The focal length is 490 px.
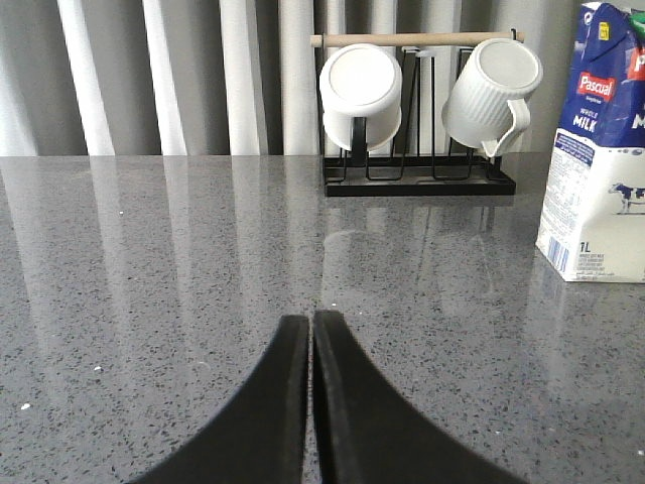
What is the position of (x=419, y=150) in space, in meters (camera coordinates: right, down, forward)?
(0.145, -0.104, 0.743)

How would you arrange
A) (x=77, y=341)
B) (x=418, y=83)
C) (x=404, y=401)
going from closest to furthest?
(x=404, y=401) → (x=77, y=341) → (x=418, y=83)

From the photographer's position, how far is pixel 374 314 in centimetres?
34.9

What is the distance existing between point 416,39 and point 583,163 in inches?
10.98

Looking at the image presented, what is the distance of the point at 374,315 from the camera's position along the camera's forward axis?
1.141ft

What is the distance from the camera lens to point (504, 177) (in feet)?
1.991

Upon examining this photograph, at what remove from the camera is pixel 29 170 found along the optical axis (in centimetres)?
68.9

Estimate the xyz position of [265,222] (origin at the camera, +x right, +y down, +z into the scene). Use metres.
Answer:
(-0.059, 0.003, 0.508)

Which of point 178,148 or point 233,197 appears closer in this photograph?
point 233,197

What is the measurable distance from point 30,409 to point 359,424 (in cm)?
26.6

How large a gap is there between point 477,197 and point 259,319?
1.088 feet

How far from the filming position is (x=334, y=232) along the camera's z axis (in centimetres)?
48.5

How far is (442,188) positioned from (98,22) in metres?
0.532

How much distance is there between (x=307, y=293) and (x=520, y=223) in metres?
0.249

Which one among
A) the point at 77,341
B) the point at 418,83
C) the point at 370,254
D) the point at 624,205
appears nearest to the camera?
the point at 77,341

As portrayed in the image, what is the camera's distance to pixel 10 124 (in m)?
0.749

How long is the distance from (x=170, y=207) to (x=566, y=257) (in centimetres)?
39.9

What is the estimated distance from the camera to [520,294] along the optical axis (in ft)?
1.217

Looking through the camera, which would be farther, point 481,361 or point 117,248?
point 117,248

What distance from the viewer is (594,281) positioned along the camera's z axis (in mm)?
383

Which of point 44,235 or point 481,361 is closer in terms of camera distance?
point 481,361

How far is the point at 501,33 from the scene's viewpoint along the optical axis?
1.865 feet

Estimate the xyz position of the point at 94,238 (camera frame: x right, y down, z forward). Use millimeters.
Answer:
(-218, 18, 474)
